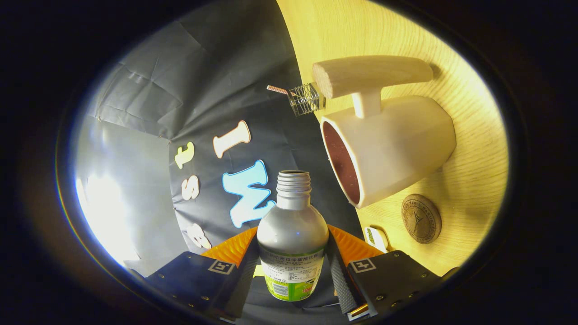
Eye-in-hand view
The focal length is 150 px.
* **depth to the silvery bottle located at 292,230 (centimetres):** 9.8
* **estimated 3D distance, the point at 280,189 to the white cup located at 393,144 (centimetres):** 8.8
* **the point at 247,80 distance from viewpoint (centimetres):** 67.3
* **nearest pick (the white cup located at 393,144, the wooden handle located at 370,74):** wooden handle
